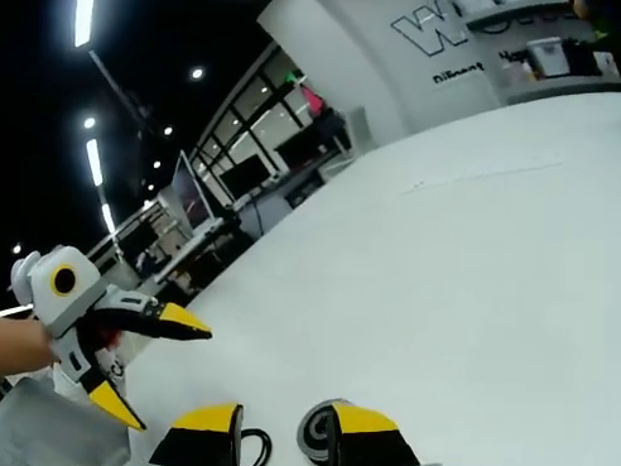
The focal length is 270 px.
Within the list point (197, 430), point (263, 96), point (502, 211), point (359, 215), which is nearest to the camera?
point (197, 430)

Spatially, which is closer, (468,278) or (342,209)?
(468,278)

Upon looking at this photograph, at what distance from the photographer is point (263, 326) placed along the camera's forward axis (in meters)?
0.311

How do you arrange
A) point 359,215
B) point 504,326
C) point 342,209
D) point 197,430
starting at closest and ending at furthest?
point 197,430 → point 504,326 → point 359,215 → point 342,209

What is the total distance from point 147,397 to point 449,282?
1.403ft

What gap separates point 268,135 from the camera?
11.327 ft

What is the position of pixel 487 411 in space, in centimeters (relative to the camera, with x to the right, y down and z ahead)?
(10.1, 9.0, 9.6)

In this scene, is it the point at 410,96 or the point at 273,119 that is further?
the point at 273,119

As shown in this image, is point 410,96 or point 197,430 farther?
point 410,96

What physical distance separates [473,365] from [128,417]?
0.224m

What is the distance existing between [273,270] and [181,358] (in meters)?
0.220

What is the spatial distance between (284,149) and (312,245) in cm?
259.0

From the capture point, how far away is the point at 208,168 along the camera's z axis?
4.192 metres

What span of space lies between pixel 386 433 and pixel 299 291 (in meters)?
0.282

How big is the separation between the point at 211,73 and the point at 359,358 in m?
3.405

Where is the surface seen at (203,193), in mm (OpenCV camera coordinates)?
(-296, -117, 703)

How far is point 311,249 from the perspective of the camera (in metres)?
0.460

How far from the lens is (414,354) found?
0.538 feet

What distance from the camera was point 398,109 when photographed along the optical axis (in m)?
1.779

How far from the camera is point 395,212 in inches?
15.71

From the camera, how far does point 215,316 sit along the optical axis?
16.65 inches

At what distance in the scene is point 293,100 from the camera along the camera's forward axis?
9.815ft

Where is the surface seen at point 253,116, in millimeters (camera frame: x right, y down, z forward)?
(-742, -1619, 3357)
